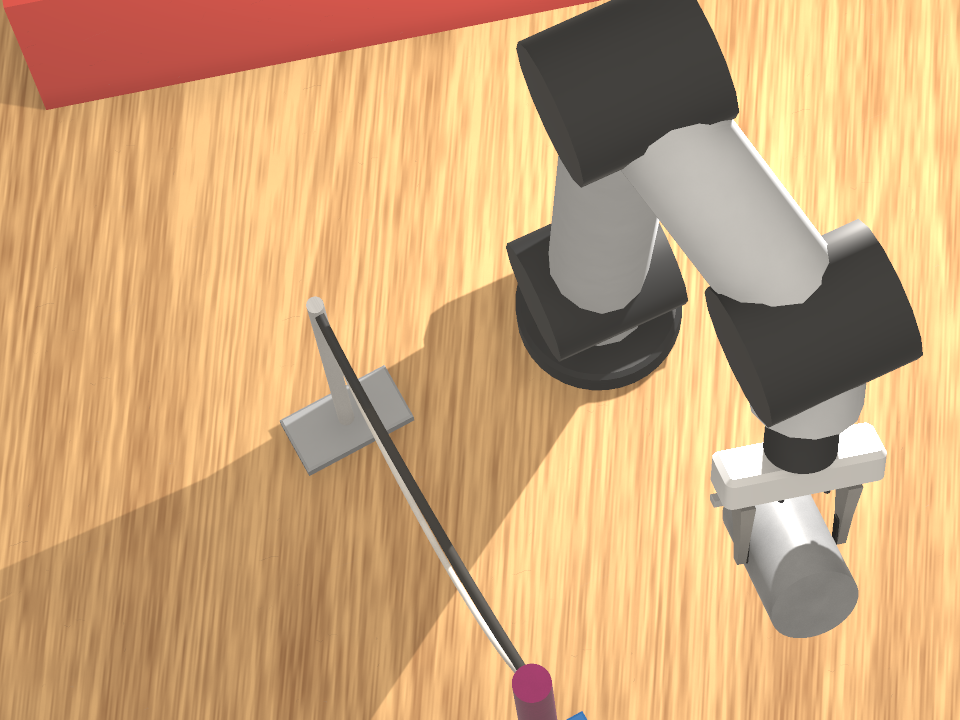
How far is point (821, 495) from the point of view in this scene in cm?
321.3

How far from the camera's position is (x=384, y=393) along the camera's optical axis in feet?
10.64

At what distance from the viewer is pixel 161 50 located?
10.754ft

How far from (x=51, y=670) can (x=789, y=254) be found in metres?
0.86

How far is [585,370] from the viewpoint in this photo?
3218 millimetres

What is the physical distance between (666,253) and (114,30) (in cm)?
48.8

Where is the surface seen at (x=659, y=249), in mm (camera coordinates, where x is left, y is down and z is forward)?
(-141, -87, 3130)

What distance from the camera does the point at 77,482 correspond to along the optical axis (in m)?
3.25

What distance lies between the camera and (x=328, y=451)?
322.9 centimetres

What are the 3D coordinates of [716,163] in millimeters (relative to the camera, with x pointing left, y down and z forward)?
(-154, -128, 2587)

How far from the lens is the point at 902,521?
3.20 metres

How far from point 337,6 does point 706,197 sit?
74.4cm

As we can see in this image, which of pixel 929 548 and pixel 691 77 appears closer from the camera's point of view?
pixel 691 77

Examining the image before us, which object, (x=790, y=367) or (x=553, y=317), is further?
(x=553, y=317)

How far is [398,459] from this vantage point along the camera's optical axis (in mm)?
2962

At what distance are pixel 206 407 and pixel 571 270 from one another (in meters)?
0.39

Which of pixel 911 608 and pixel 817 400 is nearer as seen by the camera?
pixel 817 400
